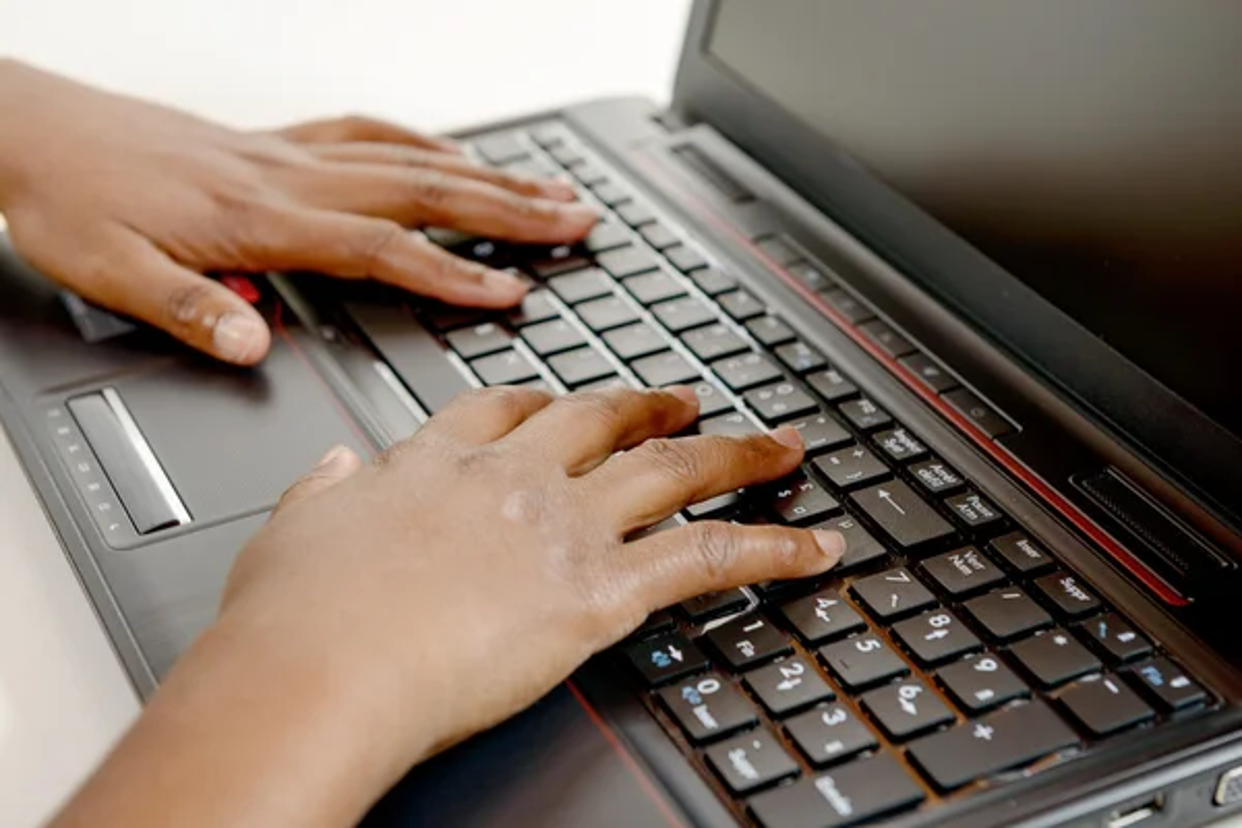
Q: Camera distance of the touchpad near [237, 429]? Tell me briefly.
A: Roughly 0.582m from the viewpoint.
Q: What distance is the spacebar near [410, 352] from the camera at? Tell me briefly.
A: Depth: 0.609m.
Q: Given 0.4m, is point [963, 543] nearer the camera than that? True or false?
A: false
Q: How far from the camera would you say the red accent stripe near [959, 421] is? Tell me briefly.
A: Roughly 0.580m.
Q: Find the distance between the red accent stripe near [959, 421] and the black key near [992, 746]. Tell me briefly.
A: ~0.114m
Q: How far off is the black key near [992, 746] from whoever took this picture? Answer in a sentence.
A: It's about 0.489m away.
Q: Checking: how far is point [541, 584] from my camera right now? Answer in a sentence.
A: It's roughly 0.501m from the lens.
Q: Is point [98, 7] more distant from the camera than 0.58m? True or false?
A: true
